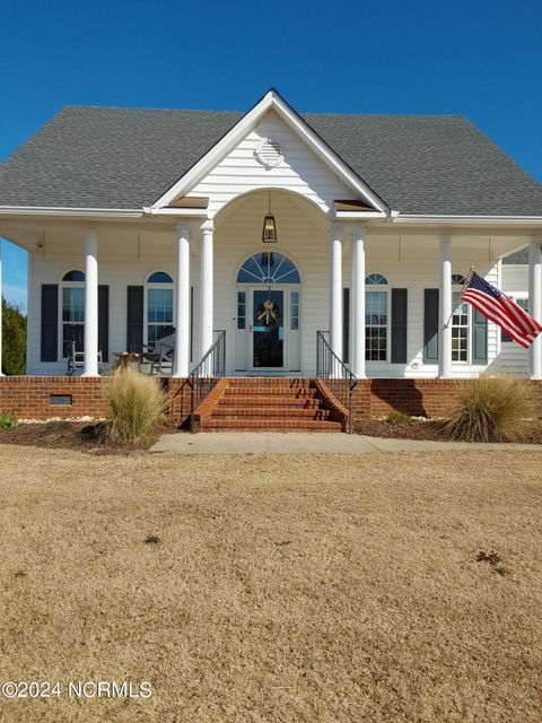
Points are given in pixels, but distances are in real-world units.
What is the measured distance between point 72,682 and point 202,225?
1001 centimetres

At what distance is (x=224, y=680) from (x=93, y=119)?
1730 centimetres

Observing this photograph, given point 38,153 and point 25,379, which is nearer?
point 25,379

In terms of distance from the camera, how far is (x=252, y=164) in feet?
38.5

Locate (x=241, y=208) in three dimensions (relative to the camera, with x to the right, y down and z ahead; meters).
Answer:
(-0.74, -3.78, 14.16)

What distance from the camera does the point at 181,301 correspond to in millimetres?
11633

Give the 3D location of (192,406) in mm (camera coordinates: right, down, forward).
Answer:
(-1362, 774, 9945)

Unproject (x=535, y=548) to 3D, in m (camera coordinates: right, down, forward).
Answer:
(2.04, 1.44, 4.42)

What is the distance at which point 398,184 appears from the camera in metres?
13.4

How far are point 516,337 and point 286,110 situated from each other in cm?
636

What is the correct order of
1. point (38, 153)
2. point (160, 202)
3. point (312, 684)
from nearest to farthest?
point (312, 684)
point (160, 202)
point (38, 153)

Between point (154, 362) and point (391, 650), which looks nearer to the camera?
point (391, 650)

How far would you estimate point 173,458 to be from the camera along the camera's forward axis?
7688 millimetres

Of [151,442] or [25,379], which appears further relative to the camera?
[25,379]

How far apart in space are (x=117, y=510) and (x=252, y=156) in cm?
858

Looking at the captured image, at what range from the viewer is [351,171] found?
11484mm

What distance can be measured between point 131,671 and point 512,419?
830cm

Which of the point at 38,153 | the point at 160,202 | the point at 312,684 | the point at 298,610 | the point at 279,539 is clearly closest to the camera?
the point at 312,684

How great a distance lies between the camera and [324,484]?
6344 mm

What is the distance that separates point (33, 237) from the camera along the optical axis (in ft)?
46.1

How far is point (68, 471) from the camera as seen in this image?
6.87 meters

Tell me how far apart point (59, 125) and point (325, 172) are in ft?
28.5

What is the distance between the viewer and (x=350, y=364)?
40.4ft
